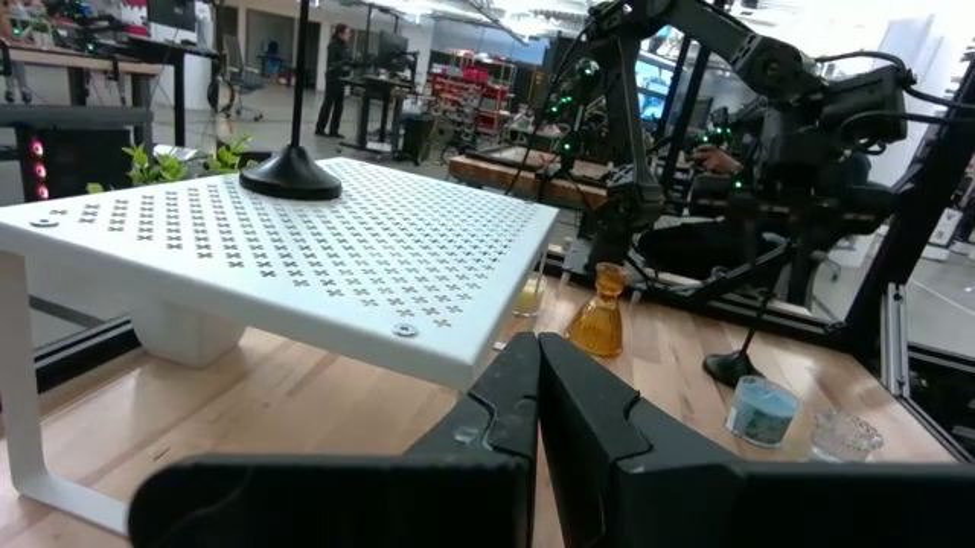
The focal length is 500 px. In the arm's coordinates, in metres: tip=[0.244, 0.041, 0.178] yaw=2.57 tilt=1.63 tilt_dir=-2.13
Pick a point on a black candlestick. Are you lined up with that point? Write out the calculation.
Black candlestick: pixel (285, 175)
Where the gripper would land if lowered straight down: below the image
Gap right in the image ≈ -0.150 m
Gap up in the image ≈ 0.233 m
Image right, in the arm's axes = (cos(yaw), sin(yaw)) = (cos(2.57), sin(2.57)) = (-0.841, 0.541)
Image up, in the arm's axes = (-sin(yaw), cos(yaw)) = (-0.541, -0.841)
Move = gap right × image right + gap up × image up = -0.150 × (-0.841, 0.541) + 0.233 × (-0.541, -0.841) = (0.000, -0.277) m
New position = tip + move = (0.244, 0.041) + (0.000, -0.277) = (0.244, -0.236) m
Distance to move = √(0.000² + (-0.277)²) = 0.277 m
Lined up (within 0.02 m)? 0.277 ≥ 0.02, so no
